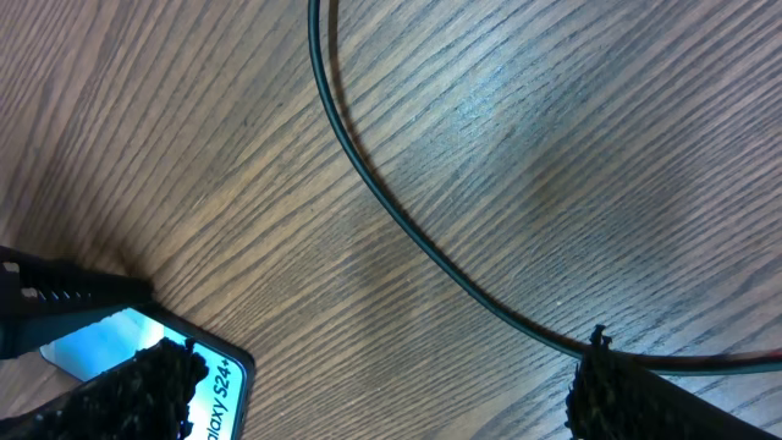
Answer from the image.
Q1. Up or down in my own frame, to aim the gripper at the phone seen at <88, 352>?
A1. down

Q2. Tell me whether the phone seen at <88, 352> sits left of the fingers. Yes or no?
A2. yes

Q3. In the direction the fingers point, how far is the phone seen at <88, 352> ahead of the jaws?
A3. ~11.8 centimetres

